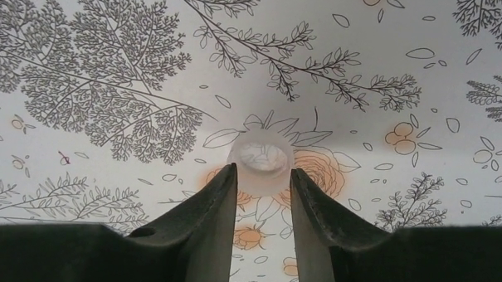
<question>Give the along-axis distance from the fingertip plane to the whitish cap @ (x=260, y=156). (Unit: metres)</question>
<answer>0.015 metres</answer>
